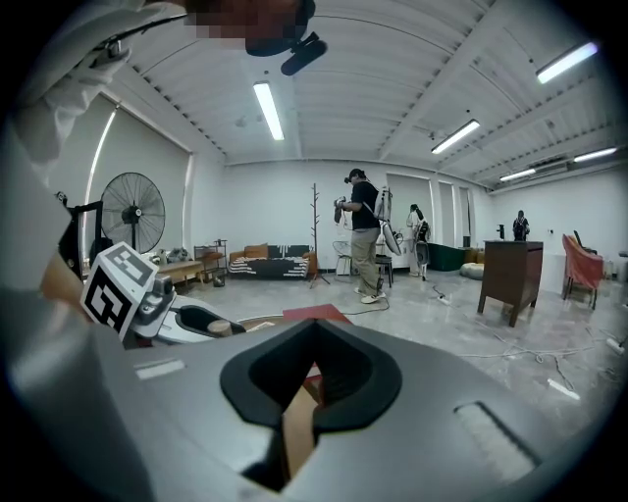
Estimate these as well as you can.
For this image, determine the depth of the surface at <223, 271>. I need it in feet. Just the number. 9.4
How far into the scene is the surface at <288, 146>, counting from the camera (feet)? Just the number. 9.6
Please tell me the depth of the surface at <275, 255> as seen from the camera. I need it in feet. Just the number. 10.6
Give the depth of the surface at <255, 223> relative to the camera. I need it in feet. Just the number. 10.7
